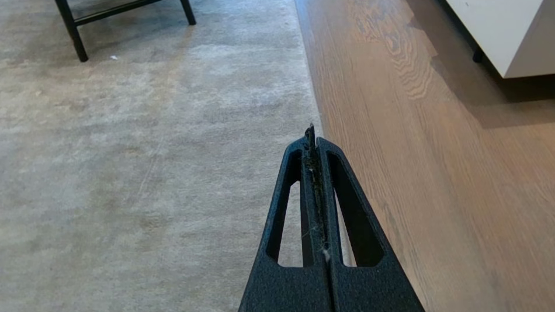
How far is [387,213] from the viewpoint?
2.808 feet

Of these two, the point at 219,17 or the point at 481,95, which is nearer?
the point at 481,95

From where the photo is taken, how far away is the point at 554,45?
2.965 feet

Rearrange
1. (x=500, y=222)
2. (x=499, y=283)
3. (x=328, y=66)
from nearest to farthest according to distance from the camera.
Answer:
(x=499, y=283)
(x=500, y=222)
(x=328, y=66)

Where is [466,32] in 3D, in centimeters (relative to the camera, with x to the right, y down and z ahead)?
(64.8, -42.3, 130.2)

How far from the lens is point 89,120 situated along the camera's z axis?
1.098 meters

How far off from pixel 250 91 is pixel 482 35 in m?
0.675

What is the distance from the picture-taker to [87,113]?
1.120 metres

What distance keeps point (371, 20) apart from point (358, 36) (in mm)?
112

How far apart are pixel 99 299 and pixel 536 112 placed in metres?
1.195

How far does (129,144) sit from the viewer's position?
102.9 centimetres

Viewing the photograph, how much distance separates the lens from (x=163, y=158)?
0.993 meters

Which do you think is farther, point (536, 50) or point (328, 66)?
point (328, 66)

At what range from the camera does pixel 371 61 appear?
1.215m

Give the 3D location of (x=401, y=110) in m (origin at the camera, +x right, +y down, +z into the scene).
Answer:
(0.349, -0.128, 1.068)

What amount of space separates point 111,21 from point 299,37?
72.3 cm

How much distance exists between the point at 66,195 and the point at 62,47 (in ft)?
2.257

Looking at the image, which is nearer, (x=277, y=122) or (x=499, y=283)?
(x=499, y=283)

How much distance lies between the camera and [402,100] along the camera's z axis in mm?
1093

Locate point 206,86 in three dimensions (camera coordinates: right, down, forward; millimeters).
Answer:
(-219, -210, 1170)

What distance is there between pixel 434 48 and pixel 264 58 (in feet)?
1.828

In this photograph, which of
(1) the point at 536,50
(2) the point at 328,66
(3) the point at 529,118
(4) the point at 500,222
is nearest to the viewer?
(4) the point at 500,222

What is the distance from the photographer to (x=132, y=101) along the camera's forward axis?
1.142 meters
